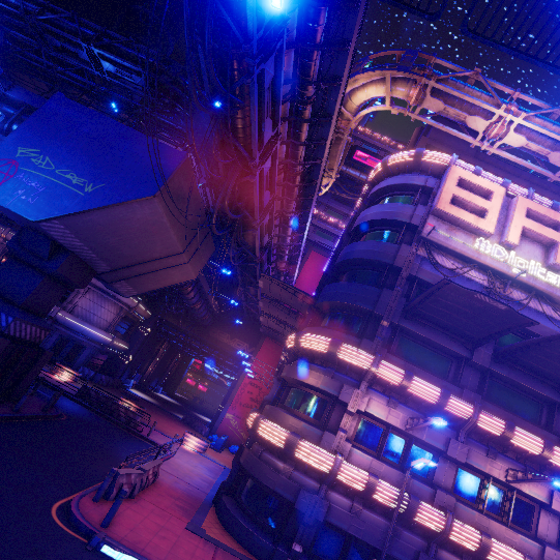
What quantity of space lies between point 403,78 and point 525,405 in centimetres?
1920

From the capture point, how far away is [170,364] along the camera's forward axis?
57160mm

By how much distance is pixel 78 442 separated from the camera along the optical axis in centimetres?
1661

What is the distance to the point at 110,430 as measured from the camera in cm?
2141

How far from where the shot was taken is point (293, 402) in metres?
17.0

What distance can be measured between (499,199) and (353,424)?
14.6 m

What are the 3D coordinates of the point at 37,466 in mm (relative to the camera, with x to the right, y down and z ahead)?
(-8701, 6736, 12365)

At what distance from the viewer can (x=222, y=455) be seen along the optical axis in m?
30.1

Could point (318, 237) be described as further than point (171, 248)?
Yes

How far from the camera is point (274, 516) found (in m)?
14.3

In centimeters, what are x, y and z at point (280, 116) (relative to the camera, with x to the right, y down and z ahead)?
(5, -735, 1504)

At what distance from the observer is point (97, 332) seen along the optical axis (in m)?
34.5

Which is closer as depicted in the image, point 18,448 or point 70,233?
point 18,448

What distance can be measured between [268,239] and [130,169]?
11.0m

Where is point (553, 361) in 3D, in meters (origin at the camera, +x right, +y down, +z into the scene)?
(12.65, 3.78, 14.54)

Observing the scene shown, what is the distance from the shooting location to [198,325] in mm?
42152

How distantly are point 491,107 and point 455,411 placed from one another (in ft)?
51.9

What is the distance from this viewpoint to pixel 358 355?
50.2 ft

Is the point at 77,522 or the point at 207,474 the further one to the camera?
the point at 207,474

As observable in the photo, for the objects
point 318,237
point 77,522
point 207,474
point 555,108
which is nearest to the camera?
point 77,522

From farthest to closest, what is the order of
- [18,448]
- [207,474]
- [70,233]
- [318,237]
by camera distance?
[318,237] > [207,474] > [70,233] > [18,448]

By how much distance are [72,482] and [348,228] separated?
1968 centimetres

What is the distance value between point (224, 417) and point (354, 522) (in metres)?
25.4
